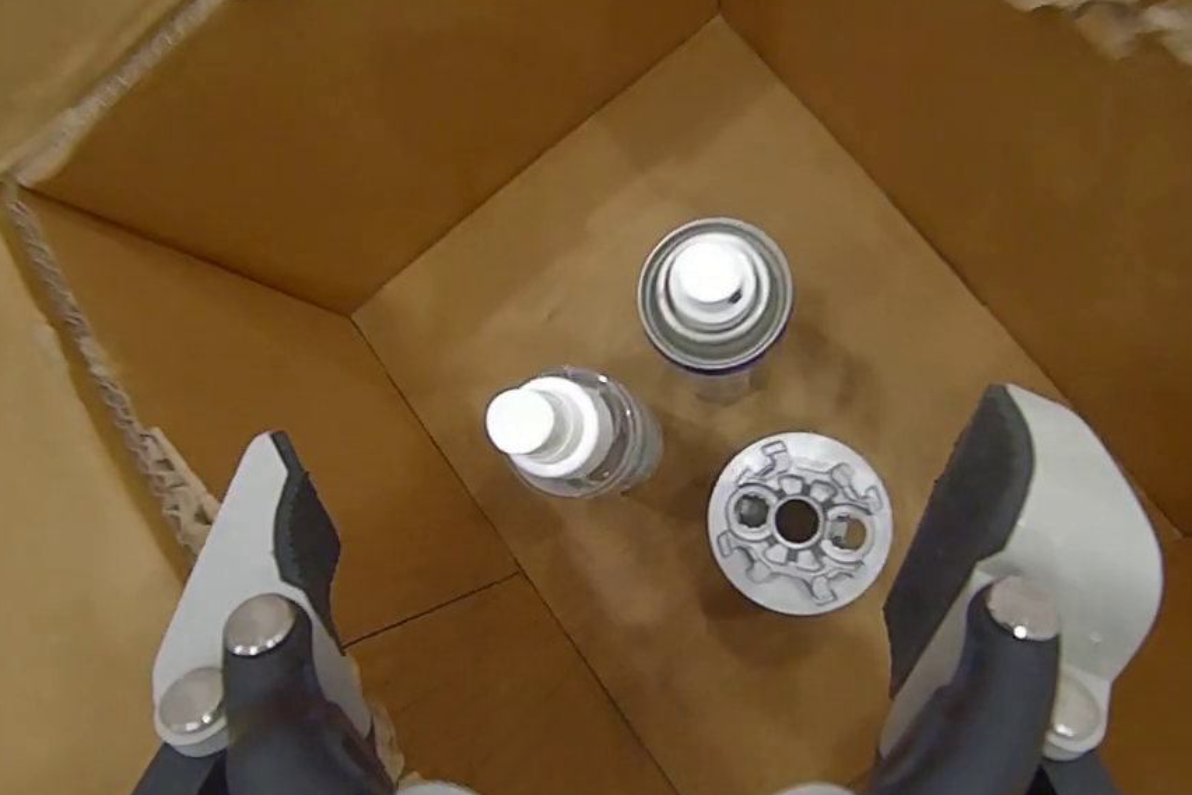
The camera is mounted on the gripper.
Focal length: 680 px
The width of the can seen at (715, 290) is 0.05 m.
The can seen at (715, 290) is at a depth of 0.19 m.
